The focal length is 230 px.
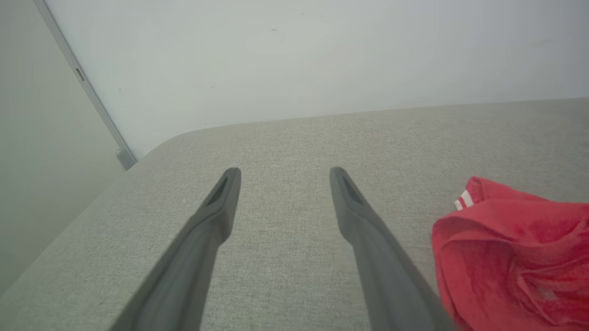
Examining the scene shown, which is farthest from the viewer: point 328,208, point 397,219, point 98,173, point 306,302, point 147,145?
point 147,145

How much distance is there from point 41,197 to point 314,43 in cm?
83.3

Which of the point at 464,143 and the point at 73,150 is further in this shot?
the point at 73,150

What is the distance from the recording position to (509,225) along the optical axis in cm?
15.0

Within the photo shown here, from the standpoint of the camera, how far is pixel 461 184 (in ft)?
0.766

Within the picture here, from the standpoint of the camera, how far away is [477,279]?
0.152 m

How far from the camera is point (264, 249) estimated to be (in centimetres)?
21.3

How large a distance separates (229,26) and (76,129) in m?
0.576

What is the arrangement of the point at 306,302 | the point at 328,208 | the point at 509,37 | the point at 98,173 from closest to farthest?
1. the point at 306,302
2. the point at 328,208
3. the point at 509,37
4. the point at 98,173

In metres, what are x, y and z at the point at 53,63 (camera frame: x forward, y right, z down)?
(0.601, -0.683, -0.272)

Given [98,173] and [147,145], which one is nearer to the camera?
[98,173]

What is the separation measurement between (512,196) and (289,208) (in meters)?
0.198

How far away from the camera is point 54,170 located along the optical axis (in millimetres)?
604

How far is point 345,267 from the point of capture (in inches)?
7.40

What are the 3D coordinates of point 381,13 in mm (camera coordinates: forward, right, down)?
(506, 204, -335)

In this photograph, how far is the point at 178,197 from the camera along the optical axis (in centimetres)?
30.1

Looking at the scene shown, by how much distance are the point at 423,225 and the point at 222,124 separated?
656 millimetres

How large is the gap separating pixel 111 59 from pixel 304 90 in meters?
0.586

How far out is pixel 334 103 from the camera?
64.2 centimetres

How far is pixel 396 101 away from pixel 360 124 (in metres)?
0.293

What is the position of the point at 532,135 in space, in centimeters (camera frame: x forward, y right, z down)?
(28.2, 31.9, -3.0)

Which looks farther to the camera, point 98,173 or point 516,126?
point 98,173

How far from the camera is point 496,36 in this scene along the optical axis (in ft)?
1.644
